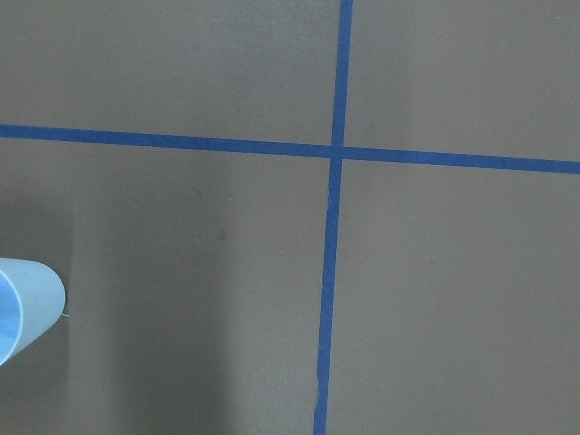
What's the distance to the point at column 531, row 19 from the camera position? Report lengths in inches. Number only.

15.2

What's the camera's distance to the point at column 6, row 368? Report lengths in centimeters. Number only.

36.8

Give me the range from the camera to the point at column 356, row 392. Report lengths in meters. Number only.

0.377

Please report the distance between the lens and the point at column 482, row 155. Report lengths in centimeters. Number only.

38.3

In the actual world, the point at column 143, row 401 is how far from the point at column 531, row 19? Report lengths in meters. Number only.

0.449

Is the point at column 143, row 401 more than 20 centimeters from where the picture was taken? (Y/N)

Y

